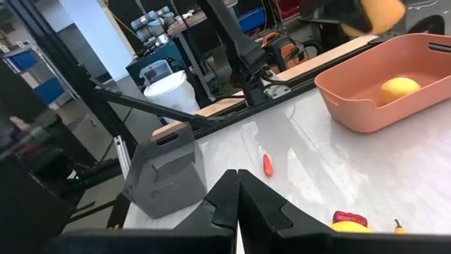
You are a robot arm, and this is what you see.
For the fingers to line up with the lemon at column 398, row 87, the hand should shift 0.290m to the right.
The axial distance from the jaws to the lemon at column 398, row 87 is 0.302m.
